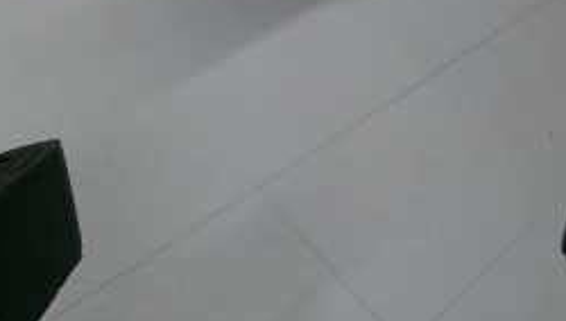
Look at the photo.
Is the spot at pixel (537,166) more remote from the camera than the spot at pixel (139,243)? yes
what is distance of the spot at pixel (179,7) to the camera 28.2 cm or so.
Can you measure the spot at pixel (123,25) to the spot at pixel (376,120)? Estimated: 14.2 cm.
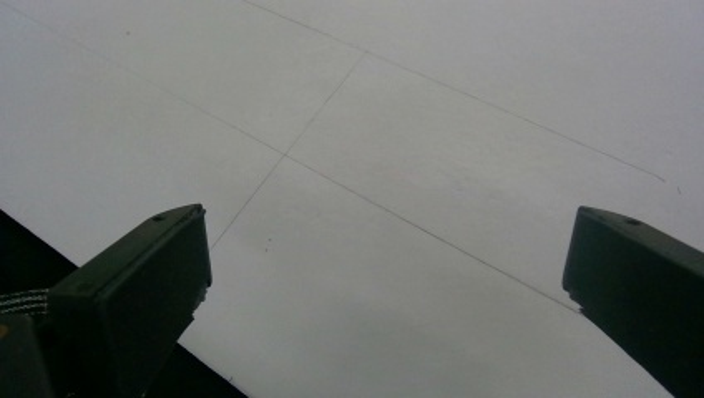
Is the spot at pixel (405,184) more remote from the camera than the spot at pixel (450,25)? no
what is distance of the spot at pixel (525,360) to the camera 16.3 cm or so.
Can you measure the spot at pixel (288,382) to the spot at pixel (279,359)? Estimated: 1.1 cm.
